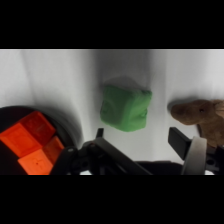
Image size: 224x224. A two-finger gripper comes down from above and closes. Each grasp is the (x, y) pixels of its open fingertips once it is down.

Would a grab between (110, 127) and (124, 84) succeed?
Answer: Yes

